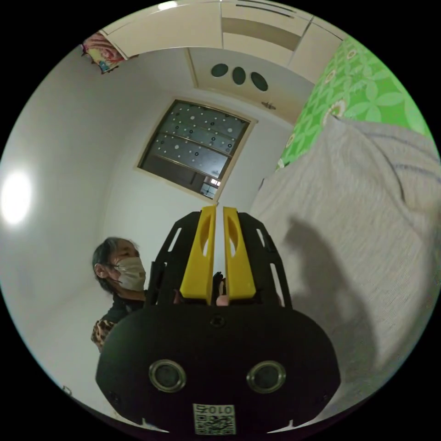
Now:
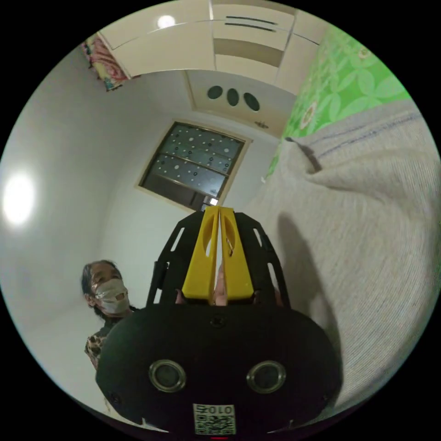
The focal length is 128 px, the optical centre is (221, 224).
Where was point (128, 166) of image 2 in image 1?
[125, 147]
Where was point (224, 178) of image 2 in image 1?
[227, 159]
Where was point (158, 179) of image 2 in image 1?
[157, 159]
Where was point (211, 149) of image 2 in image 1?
[213, 128]
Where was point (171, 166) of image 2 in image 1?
[171, 146]
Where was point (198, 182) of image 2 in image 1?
[199, 162]
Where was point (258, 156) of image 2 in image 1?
[263, 138]
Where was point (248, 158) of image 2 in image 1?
[253, 139]
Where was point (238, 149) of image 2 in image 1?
[242, 129]
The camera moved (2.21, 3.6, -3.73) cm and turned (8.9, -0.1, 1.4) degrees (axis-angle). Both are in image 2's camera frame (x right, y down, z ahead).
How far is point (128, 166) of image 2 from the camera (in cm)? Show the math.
Same point in image 1: (125, 147)
Lens distortion: too large to triangulate
Depth ≈ 178.8 cm
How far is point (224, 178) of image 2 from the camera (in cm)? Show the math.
Same point in image 1: (227, 159)
Lens distortion: too large to triangulate
Depth ≈ 185.9 cm
